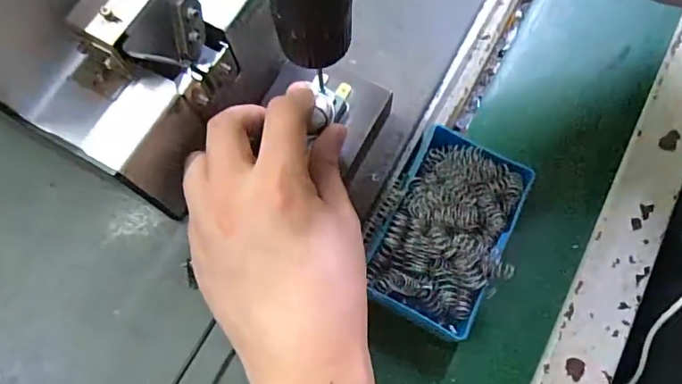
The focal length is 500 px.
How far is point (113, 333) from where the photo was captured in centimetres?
27.9

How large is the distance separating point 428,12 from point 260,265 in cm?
21.0

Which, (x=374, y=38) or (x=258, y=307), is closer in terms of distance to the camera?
(x=258, y=307)

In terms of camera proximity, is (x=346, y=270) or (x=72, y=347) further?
(x=72, y=347)

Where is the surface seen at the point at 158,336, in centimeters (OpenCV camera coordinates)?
(-10.1, 8.0, 27.6)

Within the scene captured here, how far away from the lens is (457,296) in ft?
0.93

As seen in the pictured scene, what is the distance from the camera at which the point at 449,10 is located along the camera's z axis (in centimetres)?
32.7

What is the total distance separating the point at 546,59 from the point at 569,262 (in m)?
0.15

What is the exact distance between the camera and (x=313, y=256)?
21.0 centimetres

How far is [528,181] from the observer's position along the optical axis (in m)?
0.30

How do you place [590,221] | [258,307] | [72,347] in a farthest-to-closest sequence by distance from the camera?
[590,221] → [72,347] → [258,307]

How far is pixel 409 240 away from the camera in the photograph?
0.29 m

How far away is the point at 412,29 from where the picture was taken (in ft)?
1.07

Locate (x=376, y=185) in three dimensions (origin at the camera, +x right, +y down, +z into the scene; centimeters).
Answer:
(2.1, -0.4, 30.0)

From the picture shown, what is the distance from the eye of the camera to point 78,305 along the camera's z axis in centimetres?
28.3

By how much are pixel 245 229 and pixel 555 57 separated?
0.919 feet

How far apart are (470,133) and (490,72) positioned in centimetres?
6.0

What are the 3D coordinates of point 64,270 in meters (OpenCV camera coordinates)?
(-0.159, 0.045, 0.287)

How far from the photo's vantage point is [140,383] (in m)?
0.27

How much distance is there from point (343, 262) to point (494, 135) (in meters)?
0.18

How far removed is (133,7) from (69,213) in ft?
0.46

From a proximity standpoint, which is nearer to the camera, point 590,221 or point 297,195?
point 297,195

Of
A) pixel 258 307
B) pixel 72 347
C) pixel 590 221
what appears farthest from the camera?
pixel 590 221
